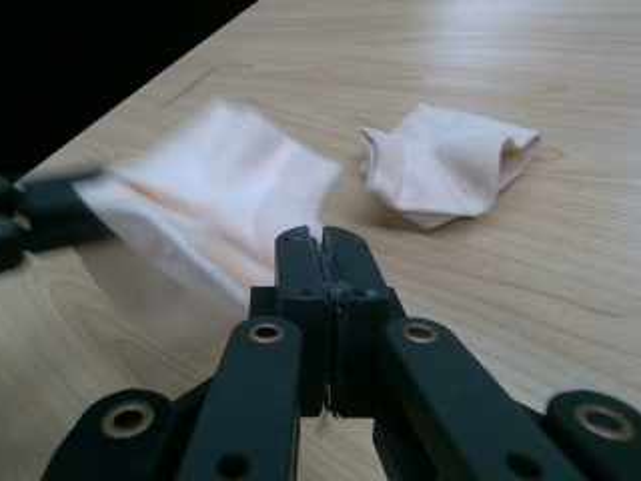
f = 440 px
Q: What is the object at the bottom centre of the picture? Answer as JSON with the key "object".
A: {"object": "black robot gripper"}
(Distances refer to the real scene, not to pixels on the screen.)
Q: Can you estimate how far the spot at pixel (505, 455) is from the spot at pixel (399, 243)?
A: Around 19.2 cm
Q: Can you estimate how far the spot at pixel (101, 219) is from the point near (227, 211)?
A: Around 4.7 cm
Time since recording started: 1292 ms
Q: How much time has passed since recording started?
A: 1292 ms
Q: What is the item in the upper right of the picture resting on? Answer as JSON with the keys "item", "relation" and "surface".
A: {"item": "folded pale pink fabric", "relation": "on", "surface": "light wood-grain table"}
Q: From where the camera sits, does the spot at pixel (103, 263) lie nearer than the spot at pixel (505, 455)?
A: No
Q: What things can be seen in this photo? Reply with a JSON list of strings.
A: ["pale pink fabric item on the left", "pale pink fabric item on the right", "black gripper at the bottom", "black gripper part at the left edge", "light wood-grain table"]
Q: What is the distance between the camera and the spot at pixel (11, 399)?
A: Around 22.5 cm
